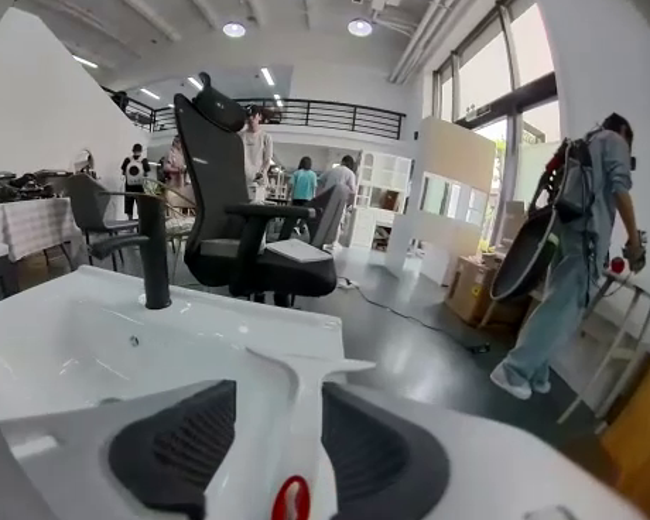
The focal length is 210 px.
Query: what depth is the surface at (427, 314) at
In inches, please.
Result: 67.8
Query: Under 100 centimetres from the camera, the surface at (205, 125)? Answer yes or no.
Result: yes
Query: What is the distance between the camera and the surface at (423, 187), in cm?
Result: 236.8
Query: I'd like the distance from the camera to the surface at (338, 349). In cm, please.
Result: 27.6
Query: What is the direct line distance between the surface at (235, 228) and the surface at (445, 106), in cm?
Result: 536.7
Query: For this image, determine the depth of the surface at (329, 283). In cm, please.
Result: 64.7
